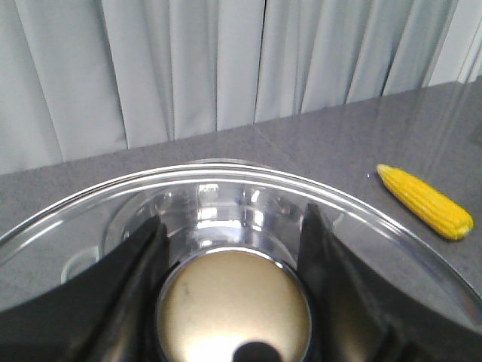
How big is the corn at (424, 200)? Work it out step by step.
True size ≈ 18.2 cm
Opposite edges: (377, 165), (467, 233)
Size in pixels = sqrt((467 - 377)^2 + (233 - 165)^2) = 113 px
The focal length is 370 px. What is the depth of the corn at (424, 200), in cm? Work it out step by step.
Distance = focal length * true size / size in pixels = 370 * 18.2 / 113 = 59.6 cm
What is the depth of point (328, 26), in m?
0.780
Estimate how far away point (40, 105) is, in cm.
60.5
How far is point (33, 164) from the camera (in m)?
0.664
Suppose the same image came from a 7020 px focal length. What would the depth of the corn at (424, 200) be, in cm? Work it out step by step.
Distance = focal length * true size / size in pixels = 7020 * 18.2 / 113 = 1130.7 cm
